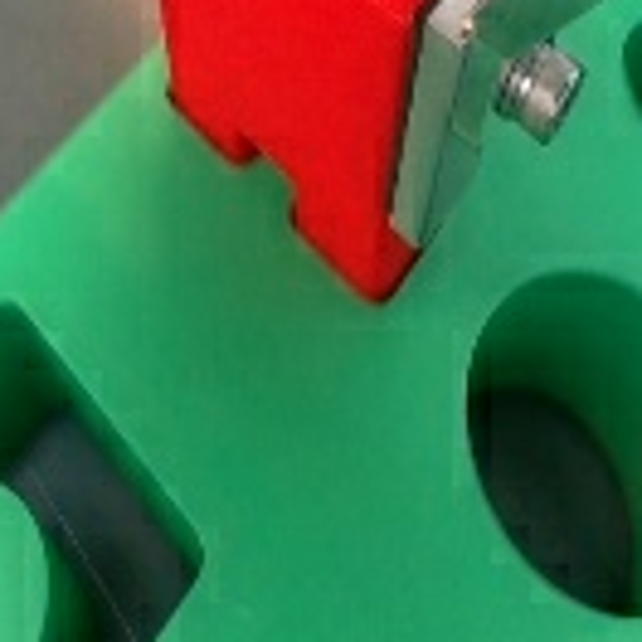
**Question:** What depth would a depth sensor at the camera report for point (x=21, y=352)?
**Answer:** ~0.174 m.

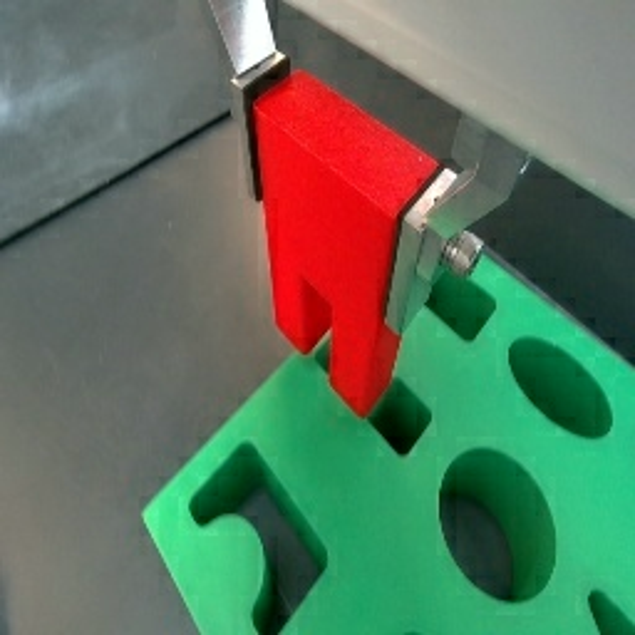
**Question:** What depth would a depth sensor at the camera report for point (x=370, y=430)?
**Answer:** ~0.202 m.

